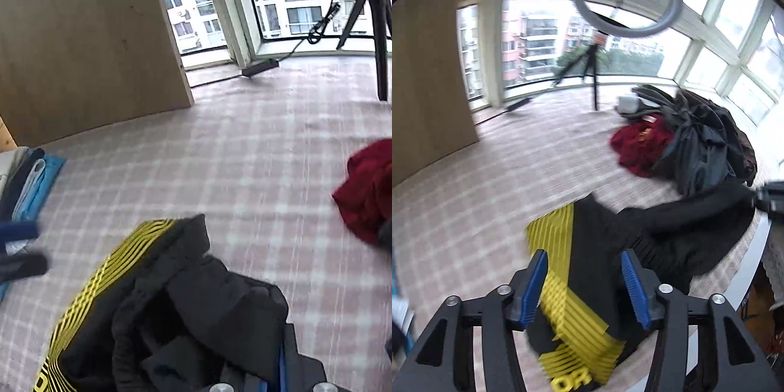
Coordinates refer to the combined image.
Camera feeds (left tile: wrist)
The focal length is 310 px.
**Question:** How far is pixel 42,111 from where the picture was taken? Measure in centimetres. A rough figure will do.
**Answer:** 61

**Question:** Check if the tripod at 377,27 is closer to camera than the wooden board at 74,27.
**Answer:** Yes

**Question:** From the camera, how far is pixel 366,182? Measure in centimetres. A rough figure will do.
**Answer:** 27

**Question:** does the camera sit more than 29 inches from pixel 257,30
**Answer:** No

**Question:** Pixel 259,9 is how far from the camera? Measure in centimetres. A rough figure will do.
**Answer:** 51

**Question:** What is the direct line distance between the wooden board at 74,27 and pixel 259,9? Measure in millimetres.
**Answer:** 334

